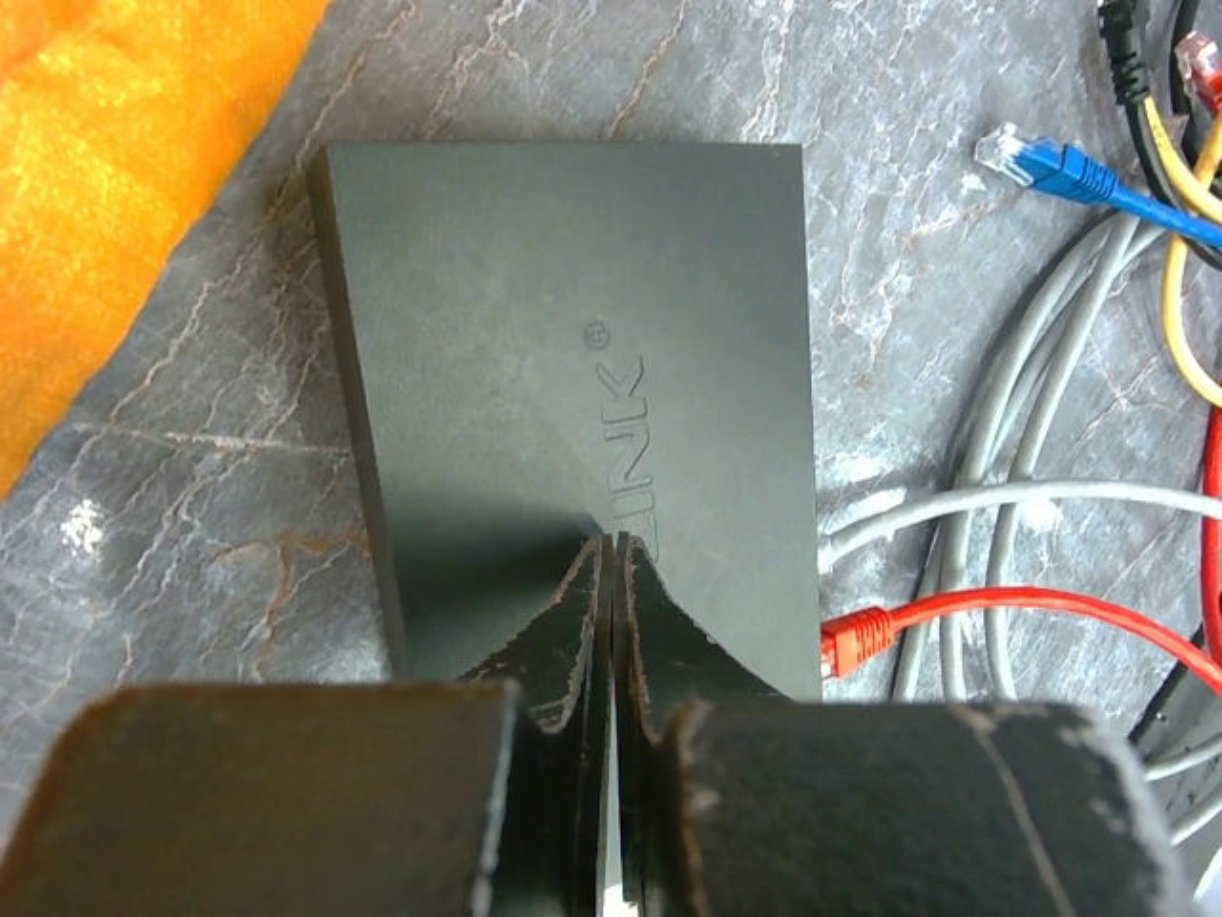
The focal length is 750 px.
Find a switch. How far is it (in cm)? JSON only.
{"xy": [573, 325], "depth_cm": 14.3}
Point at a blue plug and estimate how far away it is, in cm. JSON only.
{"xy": [1035, 161], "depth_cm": 21.7}
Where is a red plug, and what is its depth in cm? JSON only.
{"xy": [856, 640], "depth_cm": 20.5}
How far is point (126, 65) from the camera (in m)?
0.108
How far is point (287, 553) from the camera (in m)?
0.149
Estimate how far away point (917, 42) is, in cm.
20.6
